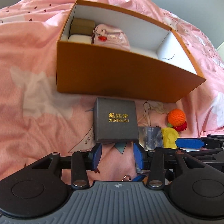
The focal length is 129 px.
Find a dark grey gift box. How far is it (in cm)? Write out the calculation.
Position in the image: (116, 122)
Endpoints: (115, 98), (116, 141)
Apparent size = sqrt((116 - 115)^2 + (141 - 98)^2) = 43 px
Physical size ≈ 7.6 cm
Depth = focal length * physical size / apparent size = 129 * 7.6 / 43 = 22.8 cm
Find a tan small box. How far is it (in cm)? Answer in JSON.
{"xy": [82, 25], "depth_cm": 24.9}
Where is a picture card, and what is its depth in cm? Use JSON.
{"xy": [150, 137], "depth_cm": 24.0}
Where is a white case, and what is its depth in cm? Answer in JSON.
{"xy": [79, 37], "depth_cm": 26.5}
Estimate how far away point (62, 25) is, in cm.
27.3
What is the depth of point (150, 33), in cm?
33.5
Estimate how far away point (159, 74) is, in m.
0.209
